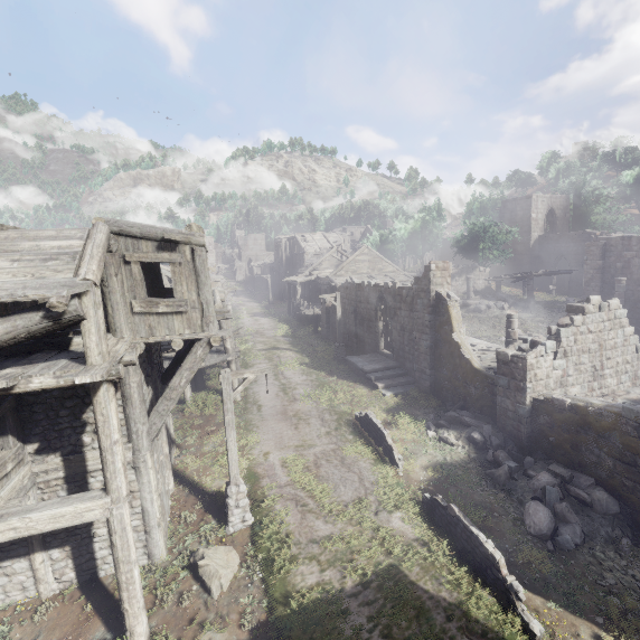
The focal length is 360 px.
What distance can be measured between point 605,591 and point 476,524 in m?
2.98

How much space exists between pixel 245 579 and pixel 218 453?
225 inches

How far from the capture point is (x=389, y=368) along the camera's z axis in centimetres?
2153

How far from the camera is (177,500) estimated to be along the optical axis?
12150 millimetres

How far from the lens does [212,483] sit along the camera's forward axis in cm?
1286

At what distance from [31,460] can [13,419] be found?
1233mm

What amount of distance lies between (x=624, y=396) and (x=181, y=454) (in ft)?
60.5

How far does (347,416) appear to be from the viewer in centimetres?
1697

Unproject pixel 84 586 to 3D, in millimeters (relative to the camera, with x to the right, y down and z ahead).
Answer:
(-6114, 6902, 9443)

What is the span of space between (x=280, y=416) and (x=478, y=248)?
99.9ft

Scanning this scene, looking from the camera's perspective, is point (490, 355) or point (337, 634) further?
point (490, 355)

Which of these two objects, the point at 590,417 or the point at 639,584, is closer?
the point at 639,584

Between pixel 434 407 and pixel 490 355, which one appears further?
pixel 490 355

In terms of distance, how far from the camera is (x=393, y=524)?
1079 cm

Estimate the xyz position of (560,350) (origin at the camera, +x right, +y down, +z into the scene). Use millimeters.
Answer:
(9313, 1172, 14190)

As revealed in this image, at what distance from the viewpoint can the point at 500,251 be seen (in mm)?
37164

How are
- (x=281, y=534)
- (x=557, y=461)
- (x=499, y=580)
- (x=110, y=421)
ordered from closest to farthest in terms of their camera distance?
(x=110, y=421) < (x=499, y=580) < (x=281, y=534) < (x=557, y=461)

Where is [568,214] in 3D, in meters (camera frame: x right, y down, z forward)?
(29.00, -12.39, 41.93)

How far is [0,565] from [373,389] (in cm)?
1568

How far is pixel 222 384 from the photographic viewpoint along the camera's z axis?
10416 mm

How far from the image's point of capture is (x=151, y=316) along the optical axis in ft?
30.6

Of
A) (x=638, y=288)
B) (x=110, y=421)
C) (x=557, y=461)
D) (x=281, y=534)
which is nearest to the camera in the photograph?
(x=110, y=421)

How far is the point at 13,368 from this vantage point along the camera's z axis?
276 inches
